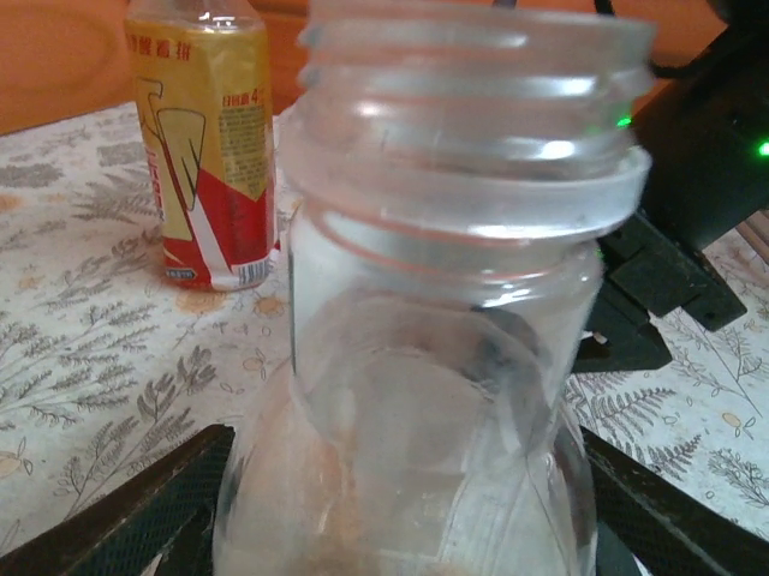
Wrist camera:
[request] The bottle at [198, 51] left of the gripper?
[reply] yes
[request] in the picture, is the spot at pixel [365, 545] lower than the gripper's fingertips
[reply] yes
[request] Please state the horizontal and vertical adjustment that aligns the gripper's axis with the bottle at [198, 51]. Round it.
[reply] 0.08 meters left, then 0.07 meters up
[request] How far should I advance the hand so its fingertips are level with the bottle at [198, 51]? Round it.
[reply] about 0.16 meters
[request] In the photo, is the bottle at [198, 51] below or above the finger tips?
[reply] above
